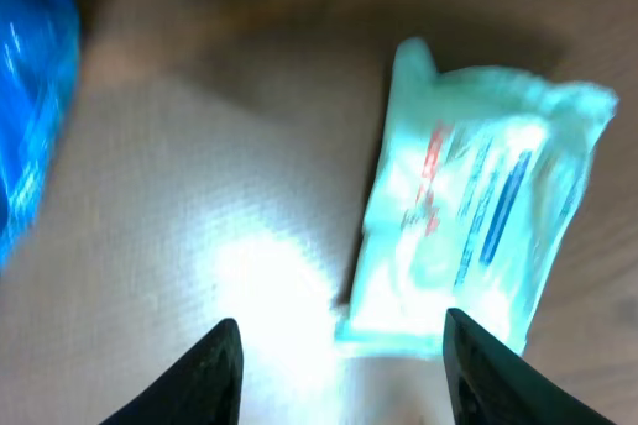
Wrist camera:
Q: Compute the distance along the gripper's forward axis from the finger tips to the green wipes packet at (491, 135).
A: about 0.07 m
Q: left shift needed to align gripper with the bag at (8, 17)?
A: yes
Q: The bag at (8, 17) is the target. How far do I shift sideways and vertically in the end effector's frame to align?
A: left by 0.09 m, up by 0.07 m
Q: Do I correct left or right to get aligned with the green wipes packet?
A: right
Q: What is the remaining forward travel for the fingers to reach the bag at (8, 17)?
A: about 0.05 m
